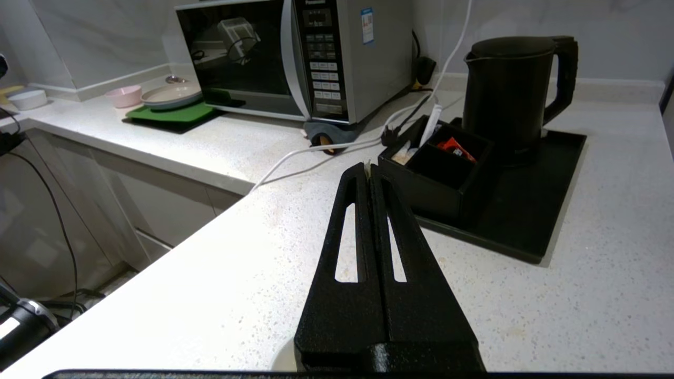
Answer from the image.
Measured across, the black kettle comes to 0.185 m.
Measured from the camera, the black tray near (511,229) is 0.446 m away.
The distance between the lens and the black kettle is 0.490 m.
